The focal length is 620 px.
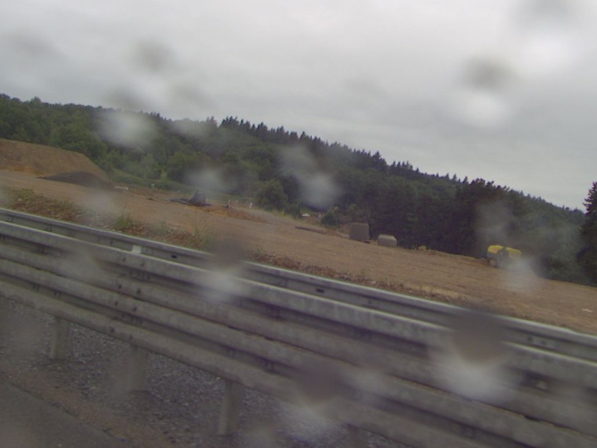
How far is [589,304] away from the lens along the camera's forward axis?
1410 centimetres

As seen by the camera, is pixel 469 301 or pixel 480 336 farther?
pixel 469 301

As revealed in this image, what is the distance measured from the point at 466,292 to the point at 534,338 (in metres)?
3.39

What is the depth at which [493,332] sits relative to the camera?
958 centimetres

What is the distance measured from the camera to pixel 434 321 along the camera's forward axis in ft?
32.9

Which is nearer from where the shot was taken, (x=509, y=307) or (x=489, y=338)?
(x=489, y=338)

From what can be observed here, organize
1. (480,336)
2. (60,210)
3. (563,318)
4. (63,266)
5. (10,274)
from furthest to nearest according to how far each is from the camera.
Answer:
(60,210) → (563,318) → (480,336) → (10,274) → (63,266)

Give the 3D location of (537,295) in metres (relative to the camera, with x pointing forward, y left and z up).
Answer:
(14.22, -5.60, -1.60)

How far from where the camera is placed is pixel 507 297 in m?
12.7

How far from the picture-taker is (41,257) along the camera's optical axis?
545cm

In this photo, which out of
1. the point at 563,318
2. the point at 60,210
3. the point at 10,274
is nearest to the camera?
the point at 10,274

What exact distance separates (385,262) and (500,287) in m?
3.29

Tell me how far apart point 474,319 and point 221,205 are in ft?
105

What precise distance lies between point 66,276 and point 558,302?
36.9ft

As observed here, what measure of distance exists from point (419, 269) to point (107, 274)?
12.3 metres

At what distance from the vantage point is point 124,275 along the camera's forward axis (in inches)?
189

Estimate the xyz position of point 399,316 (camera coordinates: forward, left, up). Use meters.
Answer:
(10.46, -1.73, -1.49)

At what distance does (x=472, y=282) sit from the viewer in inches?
581

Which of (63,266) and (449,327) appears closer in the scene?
(63,266)

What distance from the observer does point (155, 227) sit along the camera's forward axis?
54.1 ft

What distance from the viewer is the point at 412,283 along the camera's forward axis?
12472mm

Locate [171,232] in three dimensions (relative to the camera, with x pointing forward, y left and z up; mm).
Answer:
(16041, 3161, -207)

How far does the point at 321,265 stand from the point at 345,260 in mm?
2603
